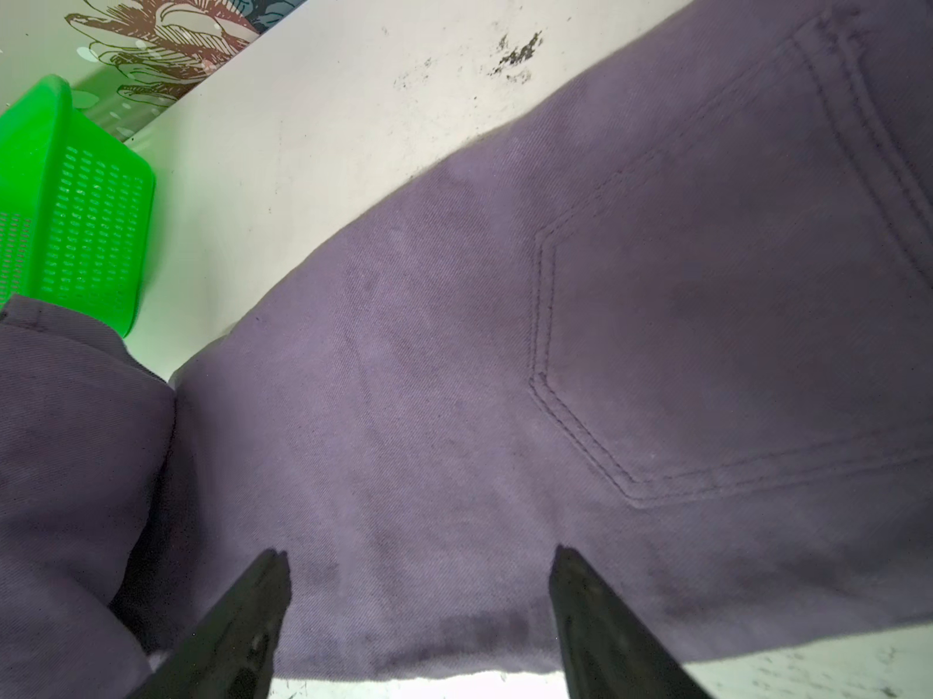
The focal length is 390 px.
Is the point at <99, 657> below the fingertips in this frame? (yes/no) Yes.
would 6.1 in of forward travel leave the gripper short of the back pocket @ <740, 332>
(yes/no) No
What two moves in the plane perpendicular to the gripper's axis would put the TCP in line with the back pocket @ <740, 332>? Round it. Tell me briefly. Go 12 cm right and 3 cm up.
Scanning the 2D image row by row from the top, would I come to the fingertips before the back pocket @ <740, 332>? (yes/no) No.
